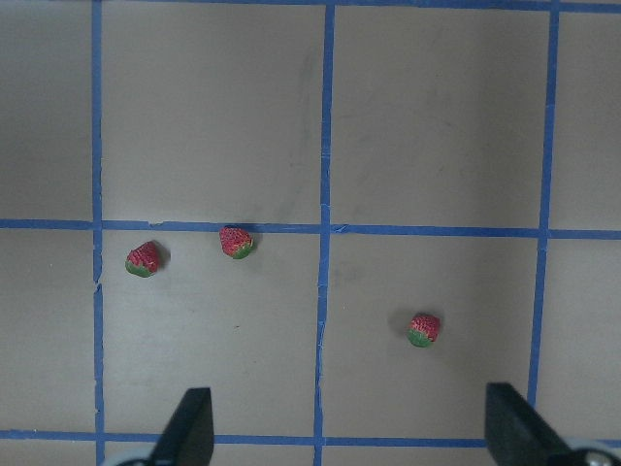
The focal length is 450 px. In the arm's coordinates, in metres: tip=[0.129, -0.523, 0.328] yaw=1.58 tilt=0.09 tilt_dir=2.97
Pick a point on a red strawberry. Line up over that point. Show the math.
Red strawberry: pixel (236, 240)
Going straight down, the gripper lands at: (321, 283)
Error right in the picture ≈ -0.087 m
Error up in the picture ≈ 0.049 m
Picture right, in the arm's axes = (cos(yaw), sin(yaw)) = (cos(1.58), sin(1.58)) = (-0.009, 1.000)
Picture up, in the arm's axes = (-sin(yaw), cos(yaw)) = (-1.000, -0.009)
Move = error right * picture right + error up * picture up = -0.087 * (-0.009, 1.000) + 0.049 * (-1.000, -0.009) = (-0.048, -0.087) m
New position = tip + move = (0.129, -0.523) + (-0.048, -0.087) = (0.081, -0.610) m
Length of the move = sqrt((-0.048)^2 + (-0.087)^2) = 0.099 m
Lined up already (within 0.02 m)? 0.099 >= 0.02, so no
